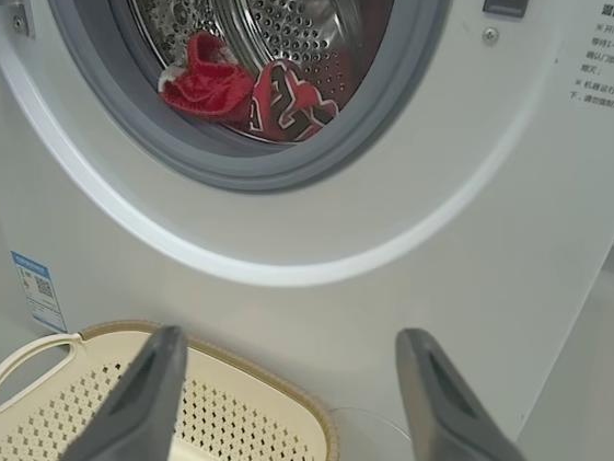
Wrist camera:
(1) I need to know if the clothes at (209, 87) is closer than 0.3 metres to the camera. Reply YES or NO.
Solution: NO
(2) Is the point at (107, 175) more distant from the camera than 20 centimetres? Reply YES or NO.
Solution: YES
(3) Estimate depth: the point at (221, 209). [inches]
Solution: 17.6 inches
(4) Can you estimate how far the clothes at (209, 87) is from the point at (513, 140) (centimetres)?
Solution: 28.0 centimetres
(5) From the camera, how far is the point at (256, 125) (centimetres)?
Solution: 46.6 centimetres
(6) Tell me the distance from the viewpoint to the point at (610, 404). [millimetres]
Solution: 672 millimetres
